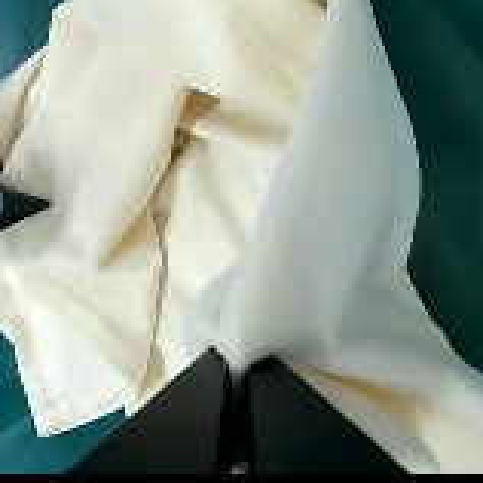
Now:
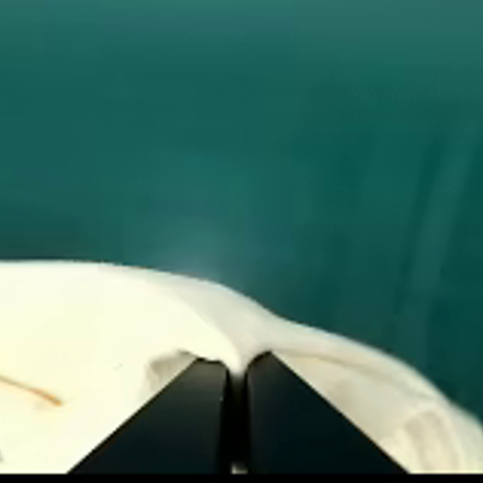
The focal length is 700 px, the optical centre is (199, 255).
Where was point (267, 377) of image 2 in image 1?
on the gripper
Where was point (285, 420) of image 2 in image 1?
on the gripper
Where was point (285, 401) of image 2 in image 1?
on the gripper
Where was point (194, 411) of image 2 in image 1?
on the gripper
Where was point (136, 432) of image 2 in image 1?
on the gripper
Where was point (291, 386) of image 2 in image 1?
on the gripper
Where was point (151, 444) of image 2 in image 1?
on the gripper
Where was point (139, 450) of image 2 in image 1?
on the gripper
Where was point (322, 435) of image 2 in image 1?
on the gripper
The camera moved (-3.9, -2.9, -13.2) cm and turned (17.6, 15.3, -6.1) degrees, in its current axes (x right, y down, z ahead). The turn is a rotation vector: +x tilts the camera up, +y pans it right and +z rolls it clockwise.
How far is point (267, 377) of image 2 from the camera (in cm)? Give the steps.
In image 1: it moves with the camera, so can't triangulate
Depth by eye ≈ 14.3 cm
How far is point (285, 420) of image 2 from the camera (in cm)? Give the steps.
In image 1: it moves with the camera, so can't triangulate
Depth by eye ≈ 12.3 cm
